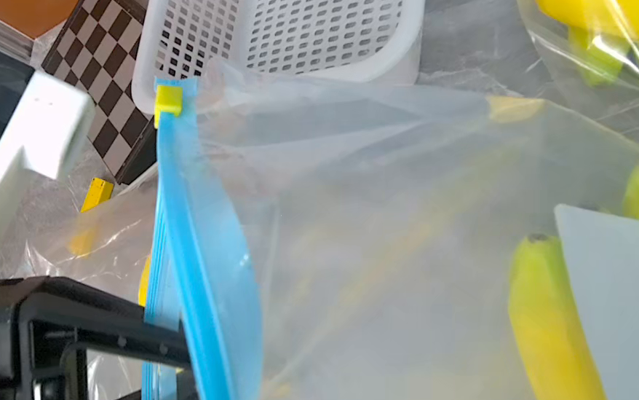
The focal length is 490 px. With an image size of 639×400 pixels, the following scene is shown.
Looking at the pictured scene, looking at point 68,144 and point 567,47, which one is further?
point 567,47

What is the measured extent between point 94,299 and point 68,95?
75mm

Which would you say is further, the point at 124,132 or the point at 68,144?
the point at 124,132

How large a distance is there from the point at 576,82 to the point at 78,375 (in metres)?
0.343

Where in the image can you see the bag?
(377,276)

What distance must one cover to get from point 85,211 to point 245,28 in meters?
0.289

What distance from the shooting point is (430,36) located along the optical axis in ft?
1.368

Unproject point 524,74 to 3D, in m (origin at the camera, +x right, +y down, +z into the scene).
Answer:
(0.139, -0.084, 0.375)

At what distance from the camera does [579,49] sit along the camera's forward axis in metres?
0.320

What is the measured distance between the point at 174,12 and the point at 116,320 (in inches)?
14.87

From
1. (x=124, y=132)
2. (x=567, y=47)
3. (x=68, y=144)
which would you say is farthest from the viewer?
(x=124, y=132)

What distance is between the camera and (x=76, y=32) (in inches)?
25.58

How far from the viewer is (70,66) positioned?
2.076 ft

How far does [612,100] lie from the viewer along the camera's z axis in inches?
13.58

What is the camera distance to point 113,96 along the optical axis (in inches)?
22.07

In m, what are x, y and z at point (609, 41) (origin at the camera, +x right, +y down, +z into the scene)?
(0.158, -0.084, 0.305)

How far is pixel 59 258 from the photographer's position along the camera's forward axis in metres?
0.593

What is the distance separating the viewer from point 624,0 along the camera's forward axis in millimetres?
288
